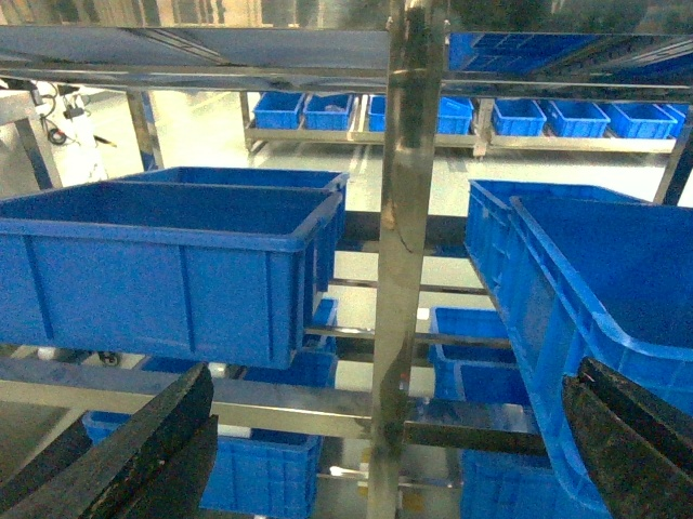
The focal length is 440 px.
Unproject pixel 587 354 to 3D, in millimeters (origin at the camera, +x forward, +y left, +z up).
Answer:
(356, -188, -67)

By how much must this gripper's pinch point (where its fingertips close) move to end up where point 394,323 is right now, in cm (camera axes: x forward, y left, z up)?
(30.6, -2.6, -2.5)

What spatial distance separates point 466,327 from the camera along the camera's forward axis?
49.91 inches

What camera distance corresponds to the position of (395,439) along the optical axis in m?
0.491

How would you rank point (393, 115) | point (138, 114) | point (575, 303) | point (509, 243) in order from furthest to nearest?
point (138, 114) → point (509, 243) → point (575, 303) → point (393, 115)

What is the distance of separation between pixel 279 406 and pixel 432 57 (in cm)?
38.3

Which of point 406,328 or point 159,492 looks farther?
point 406,328

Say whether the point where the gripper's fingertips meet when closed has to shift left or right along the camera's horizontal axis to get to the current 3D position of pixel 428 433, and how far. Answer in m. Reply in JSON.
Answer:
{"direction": "right", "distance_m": 0.070}

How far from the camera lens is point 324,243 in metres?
0.676

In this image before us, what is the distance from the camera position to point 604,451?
88 millimetres

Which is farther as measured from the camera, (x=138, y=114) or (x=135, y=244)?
(x=138, y=114)

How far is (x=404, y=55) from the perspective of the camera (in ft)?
0.956

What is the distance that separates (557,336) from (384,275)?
0.617ft

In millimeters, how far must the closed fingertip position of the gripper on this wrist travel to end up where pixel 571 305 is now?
349

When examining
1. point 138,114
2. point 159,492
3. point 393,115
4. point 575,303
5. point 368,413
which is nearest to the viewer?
point 159,492

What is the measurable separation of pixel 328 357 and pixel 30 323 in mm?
577

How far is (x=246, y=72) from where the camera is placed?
22.36 inches

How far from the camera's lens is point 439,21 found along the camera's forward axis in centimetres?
28.0

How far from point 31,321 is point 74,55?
331 mm

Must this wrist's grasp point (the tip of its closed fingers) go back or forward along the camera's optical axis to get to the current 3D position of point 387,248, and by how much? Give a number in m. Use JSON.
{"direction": "forward", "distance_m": 0.264}

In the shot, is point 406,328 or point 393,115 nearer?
point 393,115

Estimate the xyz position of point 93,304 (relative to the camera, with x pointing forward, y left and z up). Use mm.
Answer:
(532, 320, -39)

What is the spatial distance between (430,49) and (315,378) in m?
0.829

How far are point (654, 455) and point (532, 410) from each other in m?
0.459

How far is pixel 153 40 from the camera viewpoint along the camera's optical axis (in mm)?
389

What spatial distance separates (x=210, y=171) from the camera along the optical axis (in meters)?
1.117

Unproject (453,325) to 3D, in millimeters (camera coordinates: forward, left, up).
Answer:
(1264, -277, -156)
